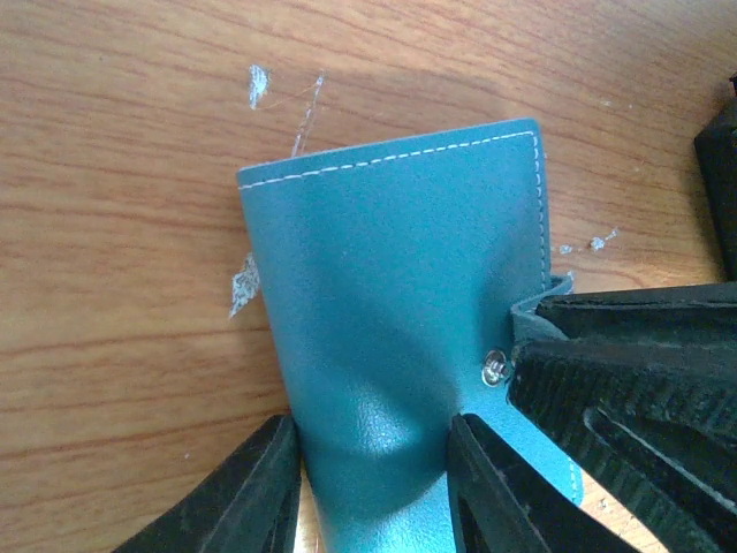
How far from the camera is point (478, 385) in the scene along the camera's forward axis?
0.316 ft

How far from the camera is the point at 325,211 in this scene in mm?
76

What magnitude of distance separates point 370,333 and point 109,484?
0.055 m

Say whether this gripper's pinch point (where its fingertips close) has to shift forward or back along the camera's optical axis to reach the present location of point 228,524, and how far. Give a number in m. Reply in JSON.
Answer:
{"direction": "back", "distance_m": 0.038}

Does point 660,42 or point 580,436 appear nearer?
point 580,436

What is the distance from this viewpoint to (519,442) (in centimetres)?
10.4

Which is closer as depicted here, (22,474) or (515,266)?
(22,474)

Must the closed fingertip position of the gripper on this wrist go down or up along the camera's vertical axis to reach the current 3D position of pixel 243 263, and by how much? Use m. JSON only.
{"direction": "up", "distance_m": 0.038}

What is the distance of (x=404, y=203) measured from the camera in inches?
3.27

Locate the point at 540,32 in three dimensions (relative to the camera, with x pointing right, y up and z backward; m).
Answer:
(0.049, 0.069, -0.125)

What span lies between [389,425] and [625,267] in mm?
114

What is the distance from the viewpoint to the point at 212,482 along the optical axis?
0.065 metres

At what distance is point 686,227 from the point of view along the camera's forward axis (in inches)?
6.81

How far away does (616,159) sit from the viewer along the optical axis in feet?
0.483

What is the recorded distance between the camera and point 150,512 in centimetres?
8.6

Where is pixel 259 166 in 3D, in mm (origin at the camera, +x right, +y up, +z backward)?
(-17, 18, -74)

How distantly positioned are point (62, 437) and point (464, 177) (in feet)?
0.287

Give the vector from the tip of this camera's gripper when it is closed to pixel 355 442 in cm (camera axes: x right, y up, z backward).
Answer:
(-0.3, 0.4, 1.0)

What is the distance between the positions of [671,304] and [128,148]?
103 millimetres

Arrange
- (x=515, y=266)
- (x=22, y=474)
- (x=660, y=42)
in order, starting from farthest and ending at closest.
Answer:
(x=660, y=42) → (x=515, y=266) → (x=22, y=474)

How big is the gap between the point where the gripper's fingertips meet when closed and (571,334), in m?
0.048

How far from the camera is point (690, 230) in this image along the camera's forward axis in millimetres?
175

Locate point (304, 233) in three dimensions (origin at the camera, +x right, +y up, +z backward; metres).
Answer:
(-0.010, 0.007, -0.076)

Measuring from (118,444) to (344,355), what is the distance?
0.045m

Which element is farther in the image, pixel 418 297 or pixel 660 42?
pixel 660 42

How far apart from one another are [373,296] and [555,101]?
0.298 ft

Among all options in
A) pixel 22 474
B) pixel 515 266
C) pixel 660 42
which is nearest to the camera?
pixel 22 474
